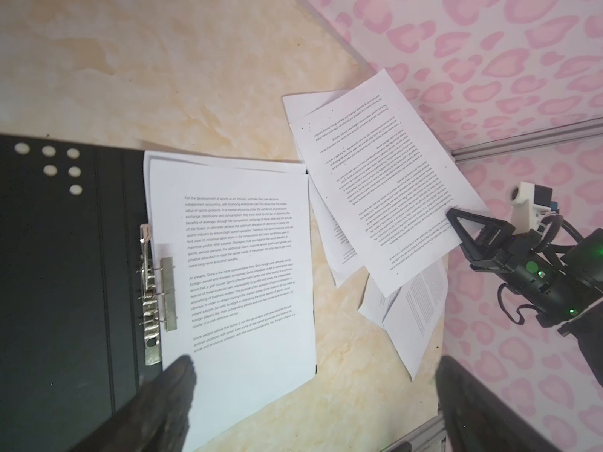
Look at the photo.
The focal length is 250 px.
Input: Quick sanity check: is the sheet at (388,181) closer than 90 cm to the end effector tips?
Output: Yes
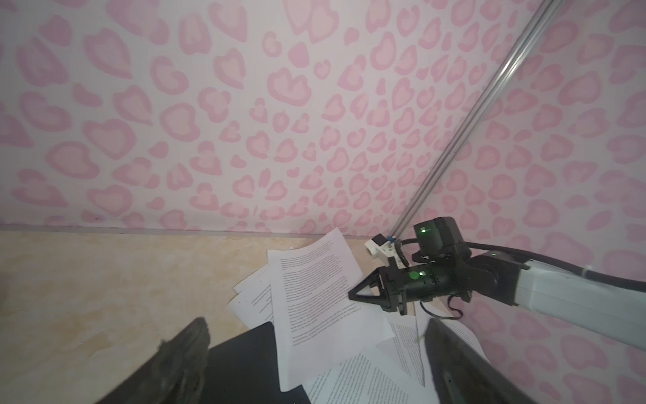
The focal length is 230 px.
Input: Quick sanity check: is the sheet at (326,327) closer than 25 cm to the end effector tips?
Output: No
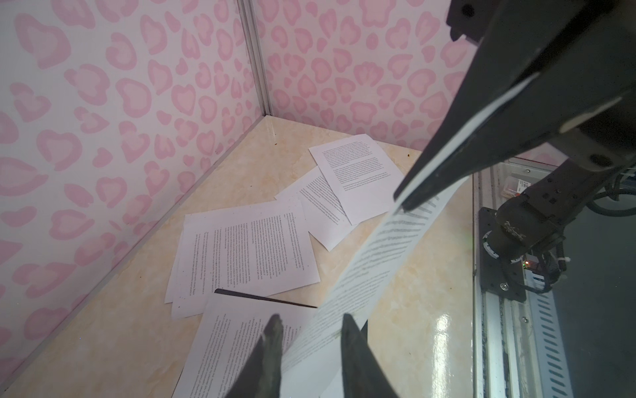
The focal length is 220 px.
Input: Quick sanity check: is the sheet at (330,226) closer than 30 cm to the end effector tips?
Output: No
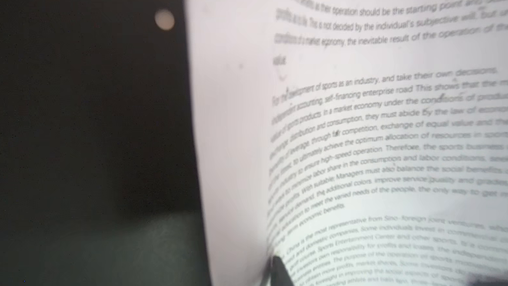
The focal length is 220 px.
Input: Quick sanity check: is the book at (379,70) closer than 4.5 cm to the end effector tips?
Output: No
